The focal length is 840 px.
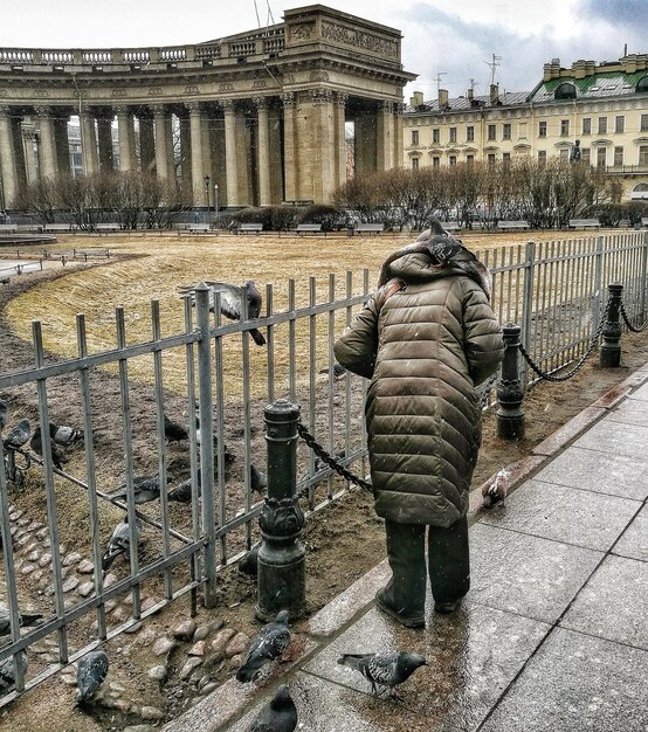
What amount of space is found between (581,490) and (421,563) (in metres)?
2.57

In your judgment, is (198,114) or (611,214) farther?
(198,114)

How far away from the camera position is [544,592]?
15.8 ft

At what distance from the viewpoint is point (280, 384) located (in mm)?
11188

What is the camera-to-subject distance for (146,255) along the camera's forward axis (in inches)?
1110

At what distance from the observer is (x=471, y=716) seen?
371 cm

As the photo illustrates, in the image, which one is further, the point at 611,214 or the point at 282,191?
the point at 282,191

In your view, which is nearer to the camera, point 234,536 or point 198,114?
point 234,536

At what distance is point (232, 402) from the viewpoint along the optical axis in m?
9.95

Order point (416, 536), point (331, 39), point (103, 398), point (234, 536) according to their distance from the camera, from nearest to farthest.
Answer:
point (416, 536) → point (234, 536) → point (103, 398) → point (331, 39)

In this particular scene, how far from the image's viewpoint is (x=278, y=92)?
6888 centimetres

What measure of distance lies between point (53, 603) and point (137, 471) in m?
1.92

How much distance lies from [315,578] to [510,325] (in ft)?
11.5

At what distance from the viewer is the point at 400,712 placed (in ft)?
12.3

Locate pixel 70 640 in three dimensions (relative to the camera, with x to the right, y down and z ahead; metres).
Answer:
(-1.54, 1.67, 5.08)

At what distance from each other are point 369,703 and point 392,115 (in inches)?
2892

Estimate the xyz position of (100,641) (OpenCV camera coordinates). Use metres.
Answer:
(-1.14, 1.41, 4.27)

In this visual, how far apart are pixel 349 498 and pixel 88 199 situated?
50.6 m

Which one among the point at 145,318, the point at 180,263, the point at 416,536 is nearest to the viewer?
the point at 416,536

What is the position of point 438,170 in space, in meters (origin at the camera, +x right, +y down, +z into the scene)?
(6.78, -11.65, 49.69)

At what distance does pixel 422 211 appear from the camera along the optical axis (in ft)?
160

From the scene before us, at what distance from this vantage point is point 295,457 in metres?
4.64

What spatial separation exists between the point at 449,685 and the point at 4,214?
219 feet
